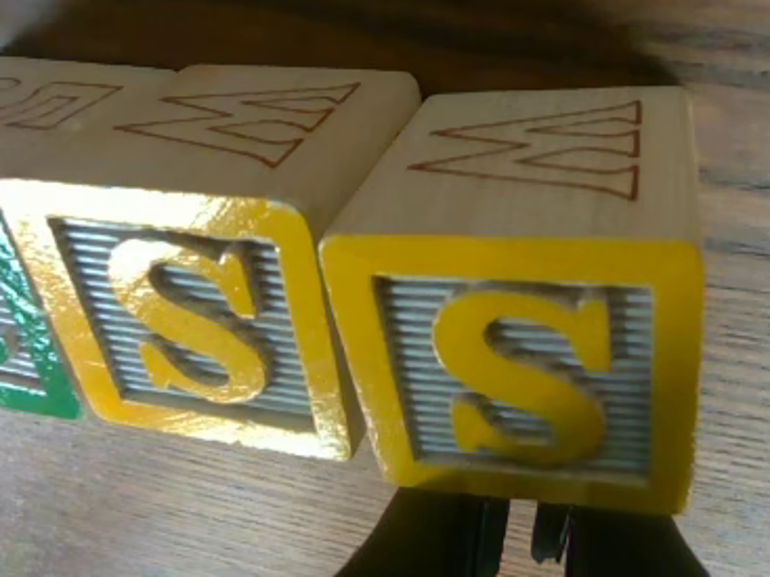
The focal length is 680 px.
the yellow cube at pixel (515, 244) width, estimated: 29mm
